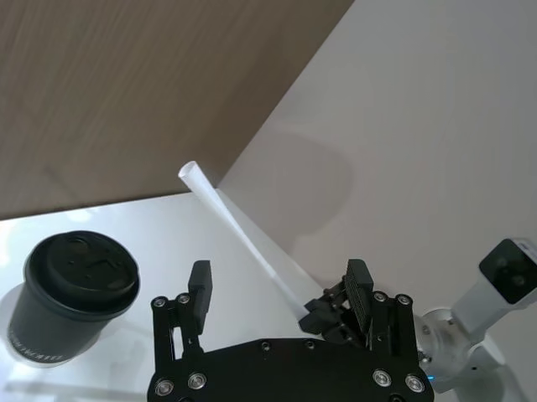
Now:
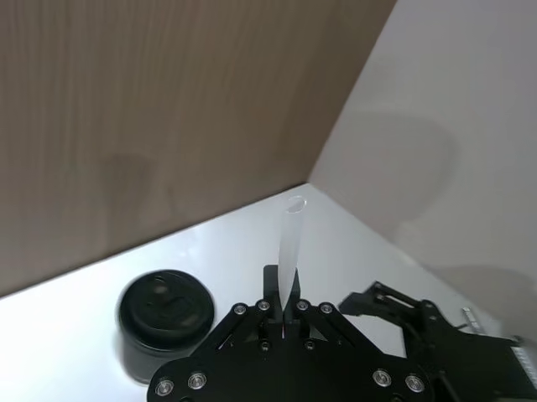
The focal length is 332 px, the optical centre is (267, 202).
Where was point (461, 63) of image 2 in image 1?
[395, 95]
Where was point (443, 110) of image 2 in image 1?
[378, 133]
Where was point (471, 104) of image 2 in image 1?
[400, 131]
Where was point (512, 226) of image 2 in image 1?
[426, 238]
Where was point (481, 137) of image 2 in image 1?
[407, 160]
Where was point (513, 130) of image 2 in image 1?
[432, 156]
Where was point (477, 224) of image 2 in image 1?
[399, 234]
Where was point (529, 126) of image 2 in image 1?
[443, 154]
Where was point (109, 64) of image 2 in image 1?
[94, 28]
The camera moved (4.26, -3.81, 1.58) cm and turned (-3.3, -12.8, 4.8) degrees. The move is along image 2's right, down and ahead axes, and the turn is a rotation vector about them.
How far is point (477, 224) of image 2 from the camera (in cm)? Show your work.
Same point in image 1: (399, 234)
Lens distortion: small
With the camera's turn undone = (399, 234) rotated by (3.3, 12.8, -4.8) degrees = (496, 202)
Disparity in y = 202 - 224 = -22 px
Pixels from centre = 202 - 202 = 0 px
Depth = (focal length * move down - pixels from centre * move ahead) / disparity = (332 * (-3.81) - 0 * 1.58) / (-22) = (-1264.92 - 0) / (-22) = -1264.92 / (-22) = 57.5 cm
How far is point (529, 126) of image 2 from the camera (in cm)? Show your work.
Same point in image 1: (443, 154)
Lens distortion: small
With the camera's turn undone = (443, 154) rotated by (3.3, 12.8, -4.8) degrees = (549, 104)
Disparity in y = 104 - 126 = -22 px
Pixels from centre = 104 - 202 = -98 px
Depth = (focal length * move down - pixels from centre * move ahead) / disparity = (332 * (-3.81) - (-98) * 1.58) / (-22) = (-1264.92 - (-154.84)) / (-22) = -1110.08 / (-22) = 50.5 cm
